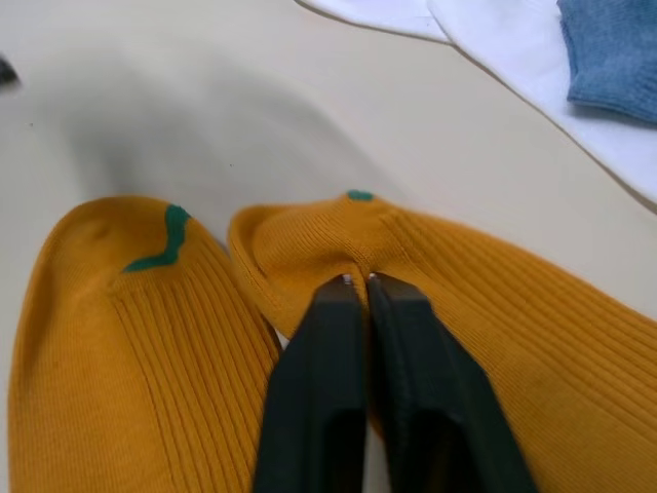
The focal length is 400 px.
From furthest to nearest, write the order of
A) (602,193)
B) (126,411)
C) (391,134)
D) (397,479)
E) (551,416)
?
(391,134) → (602,193) → (126,411) → (551,416) → (397,479)

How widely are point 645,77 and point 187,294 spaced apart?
18.9 centimetres

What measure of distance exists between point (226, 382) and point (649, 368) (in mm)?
107

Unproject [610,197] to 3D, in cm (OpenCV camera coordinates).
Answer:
(10.1, -1.8, 14.0)

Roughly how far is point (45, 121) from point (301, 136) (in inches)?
5.77

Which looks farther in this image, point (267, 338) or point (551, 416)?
point (267, 338)

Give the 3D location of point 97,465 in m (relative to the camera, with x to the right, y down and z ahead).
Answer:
(-0.061, 0.058, 0.105)

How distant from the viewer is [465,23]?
0.668ft

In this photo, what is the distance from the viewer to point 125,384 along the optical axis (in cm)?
11.7

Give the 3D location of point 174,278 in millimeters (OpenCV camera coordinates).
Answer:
(-53, 11, 138)

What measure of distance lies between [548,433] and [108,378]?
120mm

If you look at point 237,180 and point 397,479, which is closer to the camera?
point 397,479

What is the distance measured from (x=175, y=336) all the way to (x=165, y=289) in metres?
0.02

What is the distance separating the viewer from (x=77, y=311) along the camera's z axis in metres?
0.14

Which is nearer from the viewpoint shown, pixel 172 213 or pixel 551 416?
pixel 551 416

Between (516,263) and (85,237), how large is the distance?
156 millimetres

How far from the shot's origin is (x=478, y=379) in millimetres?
63

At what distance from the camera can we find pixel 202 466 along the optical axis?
100mm

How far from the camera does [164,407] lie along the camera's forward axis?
4.38 inches

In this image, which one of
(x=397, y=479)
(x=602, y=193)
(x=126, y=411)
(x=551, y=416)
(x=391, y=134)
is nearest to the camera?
(x=397, y=479)

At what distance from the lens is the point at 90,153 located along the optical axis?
0.634ft

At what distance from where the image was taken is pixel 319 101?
0.19m

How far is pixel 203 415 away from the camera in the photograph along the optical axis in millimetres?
109
